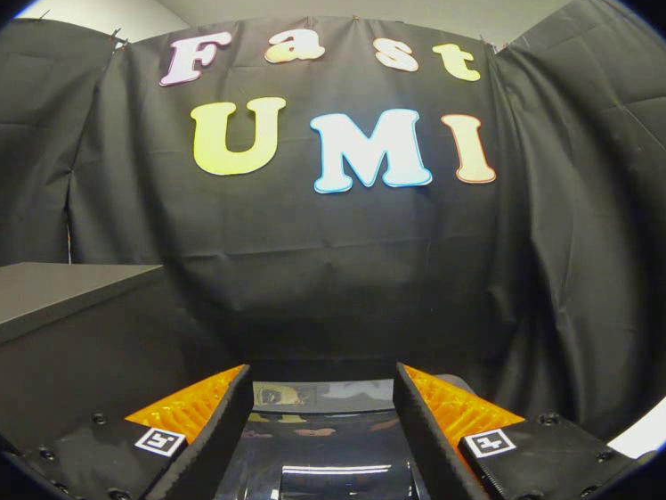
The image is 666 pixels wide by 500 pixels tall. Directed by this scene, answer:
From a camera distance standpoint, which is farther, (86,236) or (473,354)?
(473,354)

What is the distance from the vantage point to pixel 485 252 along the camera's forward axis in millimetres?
881

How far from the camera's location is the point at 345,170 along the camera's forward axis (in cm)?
82.3

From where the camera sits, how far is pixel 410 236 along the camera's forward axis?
2.741 ft

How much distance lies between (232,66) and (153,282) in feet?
3.266

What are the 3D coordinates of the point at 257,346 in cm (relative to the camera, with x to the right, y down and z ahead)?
(-23.4, 34.1, 83.9)

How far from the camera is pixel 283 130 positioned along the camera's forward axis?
834 millimetres

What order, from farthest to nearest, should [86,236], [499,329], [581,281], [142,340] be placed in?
[499,329], [86,236], [581,281], [142,340]

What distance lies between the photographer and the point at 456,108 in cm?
87.6

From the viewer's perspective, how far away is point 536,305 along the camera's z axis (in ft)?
2.493

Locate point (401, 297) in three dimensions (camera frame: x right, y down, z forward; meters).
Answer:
(0.203, 0.161, 0.843)

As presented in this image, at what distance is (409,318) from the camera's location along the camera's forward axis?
2.798 ft

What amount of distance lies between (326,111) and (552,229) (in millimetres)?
816

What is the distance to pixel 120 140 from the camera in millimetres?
732

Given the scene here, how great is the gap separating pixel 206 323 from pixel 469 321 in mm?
871

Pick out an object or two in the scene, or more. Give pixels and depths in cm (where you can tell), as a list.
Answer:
- black cloth wall (307, 262): 81.8 cm
- glossy washing machine lid (324, 480)

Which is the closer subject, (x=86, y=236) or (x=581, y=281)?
(x=581, y=281)

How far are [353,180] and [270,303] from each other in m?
0.474
